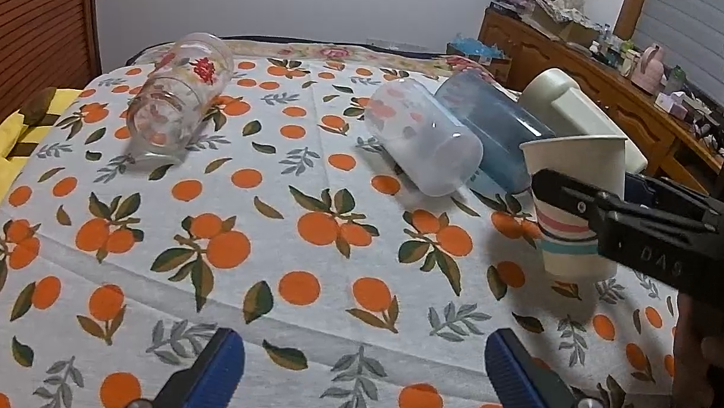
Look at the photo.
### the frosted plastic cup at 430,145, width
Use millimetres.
My estimate is 50 millimetres.

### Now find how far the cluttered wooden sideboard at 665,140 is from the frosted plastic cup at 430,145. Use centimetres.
140.4 centimetres or so.

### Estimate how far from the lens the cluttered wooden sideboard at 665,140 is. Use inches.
Roughly 40.1 inches from the viewpoint.

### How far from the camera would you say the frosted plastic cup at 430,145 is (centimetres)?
That's 22.9 centimetres.

